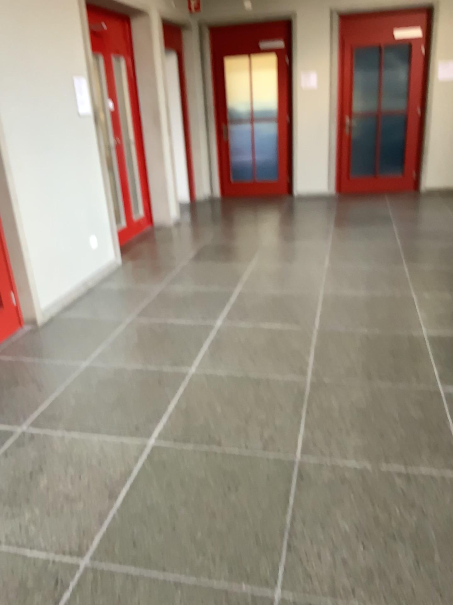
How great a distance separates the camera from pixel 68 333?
367 cm

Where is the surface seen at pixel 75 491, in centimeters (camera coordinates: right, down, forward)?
(-64, 80, 214)

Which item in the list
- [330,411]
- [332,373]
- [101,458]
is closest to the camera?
[101,458]

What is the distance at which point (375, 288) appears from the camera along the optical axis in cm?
413

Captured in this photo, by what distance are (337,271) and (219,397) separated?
219 cm

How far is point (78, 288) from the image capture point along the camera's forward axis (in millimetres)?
4375

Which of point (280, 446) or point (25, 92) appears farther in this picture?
point (25, 92)

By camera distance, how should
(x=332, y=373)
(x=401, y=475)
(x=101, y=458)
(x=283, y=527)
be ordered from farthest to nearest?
(x=332, y=373) > (x=101, y=458) > (x=401, y=475) > (x=283, y=527)

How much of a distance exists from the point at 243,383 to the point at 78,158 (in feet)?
8.43

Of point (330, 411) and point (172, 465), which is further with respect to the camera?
point (330, 411)

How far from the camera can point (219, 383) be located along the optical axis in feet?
9.52

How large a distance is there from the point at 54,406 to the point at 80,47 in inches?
120

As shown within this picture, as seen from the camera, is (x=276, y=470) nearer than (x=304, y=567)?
No

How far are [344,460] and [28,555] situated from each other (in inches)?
51.8

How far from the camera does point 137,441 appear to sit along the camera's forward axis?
2428 millimetres

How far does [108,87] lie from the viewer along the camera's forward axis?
16.2 feet

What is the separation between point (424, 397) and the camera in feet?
8.75

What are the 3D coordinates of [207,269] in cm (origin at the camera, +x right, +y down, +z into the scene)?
(-19, -29, 478)

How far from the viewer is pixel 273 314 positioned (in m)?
3.76

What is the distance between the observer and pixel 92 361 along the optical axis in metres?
3.23

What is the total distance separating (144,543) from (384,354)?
1.86 m

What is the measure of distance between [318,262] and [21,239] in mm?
2613

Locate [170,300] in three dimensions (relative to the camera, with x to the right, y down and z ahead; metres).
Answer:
(-0.47, 0.00, 4.15)
